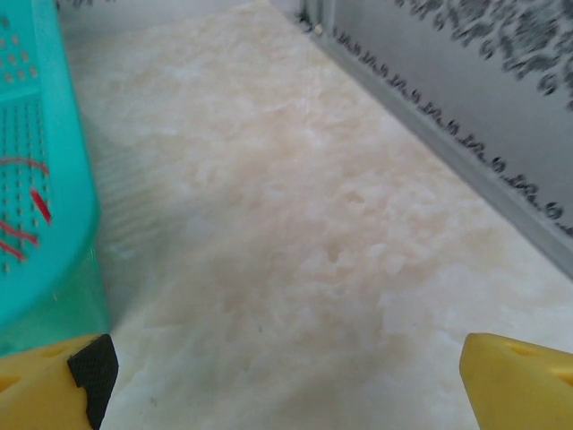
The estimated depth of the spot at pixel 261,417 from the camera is 16.4 cm.
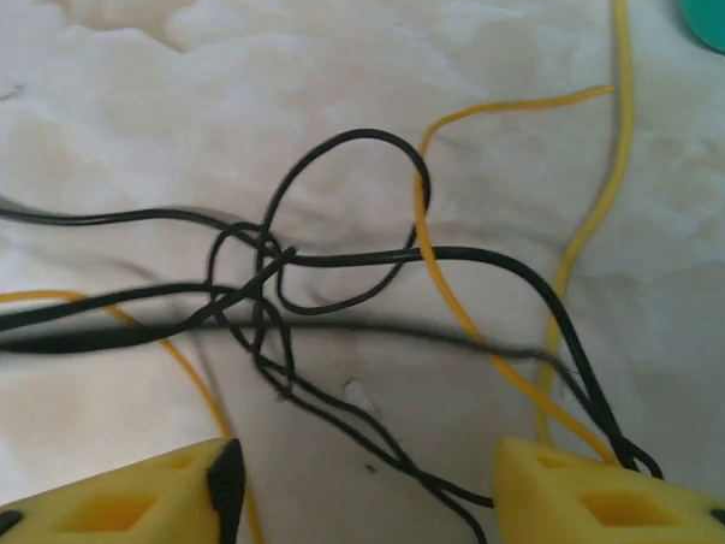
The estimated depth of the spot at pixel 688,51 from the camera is 12.8 cm.
